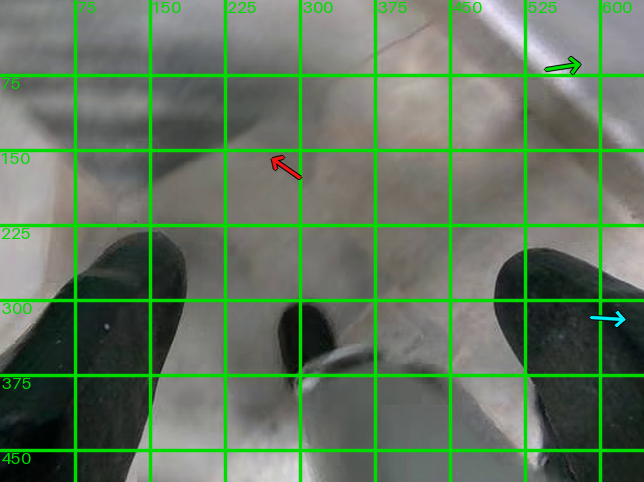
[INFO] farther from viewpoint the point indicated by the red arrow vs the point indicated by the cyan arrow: point indicated by the red arrow
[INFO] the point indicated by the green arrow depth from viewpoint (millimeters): 593
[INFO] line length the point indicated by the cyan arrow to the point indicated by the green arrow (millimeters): 618
